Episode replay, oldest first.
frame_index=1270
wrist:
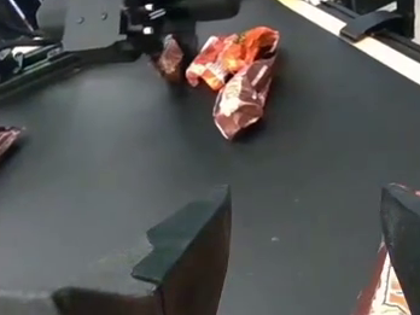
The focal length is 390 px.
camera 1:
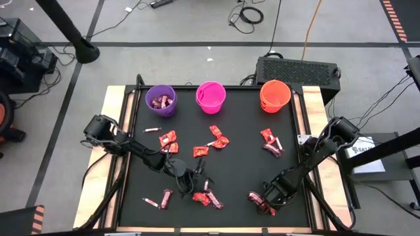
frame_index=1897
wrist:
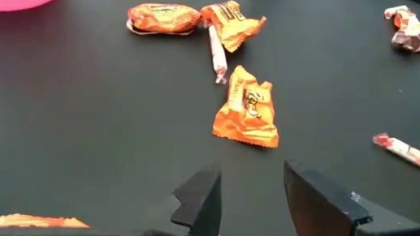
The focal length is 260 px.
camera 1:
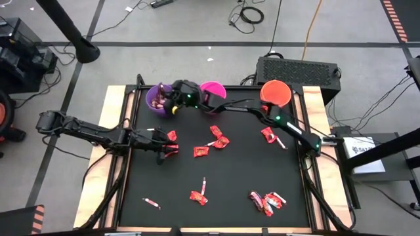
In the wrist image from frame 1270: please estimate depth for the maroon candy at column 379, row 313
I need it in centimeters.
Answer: 16.7 centimeters
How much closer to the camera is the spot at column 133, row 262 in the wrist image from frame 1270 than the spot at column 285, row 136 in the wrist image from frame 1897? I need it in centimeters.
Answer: 15.9 centimeters
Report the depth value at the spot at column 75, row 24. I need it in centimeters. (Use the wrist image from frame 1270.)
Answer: 30.4 centimeters
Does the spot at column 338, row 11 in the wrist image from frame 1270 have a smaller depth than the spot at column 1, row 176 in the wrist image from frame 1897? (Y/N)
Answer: N
